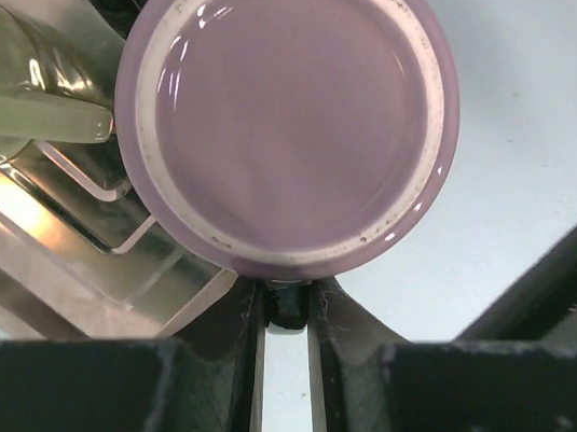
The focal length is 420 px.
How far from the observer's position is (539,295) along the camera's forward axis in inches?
9.99

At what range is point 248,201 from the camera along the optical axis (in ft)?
0.35

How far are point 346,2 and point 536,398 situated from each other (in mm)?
93

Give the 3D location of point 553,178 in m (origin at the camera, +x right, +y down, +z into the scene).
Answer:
(0.150, -0.021, 0.235)

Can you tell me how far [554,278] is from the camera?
0.826 ft

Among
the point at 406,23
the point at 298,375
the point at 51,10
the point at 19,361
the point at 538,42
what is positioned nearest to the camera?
the point at 19,361

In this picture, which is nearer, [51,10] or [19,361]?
[19,361]

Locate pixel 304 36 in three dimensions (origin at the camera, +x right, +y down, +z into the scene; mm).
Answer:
(4, -43, 101)

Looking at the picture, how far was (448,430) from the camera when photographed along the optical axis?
2.9 centimetres

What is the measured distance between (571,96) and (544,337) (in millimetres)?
145

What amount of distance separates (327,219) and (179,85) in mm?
49

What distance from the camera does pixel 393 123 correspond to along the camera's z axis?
0.10 m

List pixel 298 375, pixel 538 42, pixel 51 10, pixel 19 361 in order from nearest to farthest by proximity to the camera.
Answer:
pixel 19 361
pixel 51 10
pixel 538 42
pixel 298 375

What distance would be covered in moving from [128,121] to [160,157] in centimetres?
1.1

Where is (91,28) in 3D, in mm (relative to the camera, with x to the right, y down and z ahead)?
(-93, -89, 198)

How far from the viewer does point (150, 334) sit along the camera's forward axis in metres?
0.24

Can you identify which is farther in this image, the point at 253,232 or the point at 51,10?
the point at 51,10

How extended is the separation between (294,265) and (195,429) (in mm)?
60

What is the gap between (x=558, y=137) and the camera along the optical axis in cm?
22.9

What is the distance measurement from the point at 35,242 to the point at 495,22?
0.26m

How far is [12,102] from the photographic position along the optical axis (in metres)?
0.15

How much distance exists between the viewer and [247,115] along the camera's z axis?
0.10 metres

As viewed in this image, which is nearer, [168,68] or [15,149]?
[168,68]
